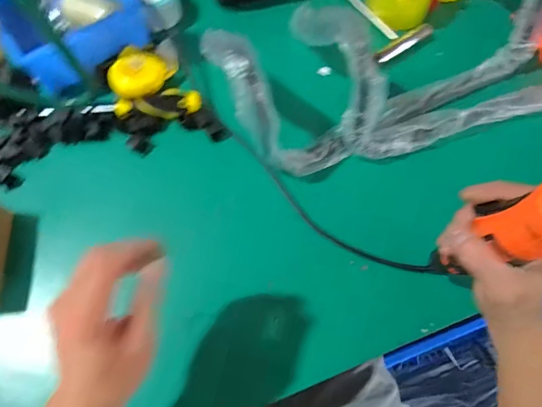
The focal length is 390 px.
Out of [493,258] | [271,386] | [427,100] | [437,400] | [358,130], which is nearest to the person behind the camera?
[493,258]

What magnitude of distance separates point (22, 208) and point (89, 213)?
0.081 m

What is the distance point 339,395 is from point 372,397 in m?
0.049

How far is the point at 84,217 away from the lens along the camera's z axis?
20.70 inches

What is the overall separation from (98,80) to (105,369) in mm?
420

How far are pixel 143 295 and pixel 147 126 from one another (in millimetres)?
313

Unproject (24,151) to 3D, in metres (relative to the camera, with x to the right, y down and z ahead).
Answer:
(-0.323, -0.066, 0.545)

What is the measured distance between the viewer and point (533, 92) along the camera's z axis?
543mm

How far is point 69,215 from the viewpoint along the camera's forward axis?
524 millimetres

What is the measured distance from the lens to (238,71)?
0.427 metres

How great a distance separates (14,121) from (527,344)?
65.3 cm

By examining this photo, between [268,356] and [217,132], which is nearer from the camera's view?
[268,356]

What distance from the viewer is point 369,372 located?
543 mm

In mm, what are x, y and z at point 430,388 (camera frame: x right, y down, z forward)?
(406, 472, 943)

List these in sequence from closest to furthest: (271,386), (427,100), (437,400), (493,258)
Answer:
1. (493,258)
2. (271,386)
3. (427,100)
4. (437,400)

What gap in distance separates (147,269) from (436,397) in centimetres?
89.6

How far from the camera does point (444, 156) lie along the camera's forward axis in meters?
0.583

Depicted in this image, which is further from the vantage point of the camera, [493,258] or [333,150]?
[333,150]

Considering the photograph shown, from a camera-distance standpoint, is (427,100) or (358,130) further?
(427,100)

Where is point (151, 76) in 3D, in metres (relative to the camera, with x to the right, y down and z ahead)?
(-0.166, -0.176, 0.580)

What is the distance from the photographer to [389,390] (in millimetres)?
551

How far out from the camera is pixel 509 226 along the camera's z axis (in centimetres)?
26.7

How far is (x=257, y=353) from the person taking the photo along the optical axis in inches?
17.29
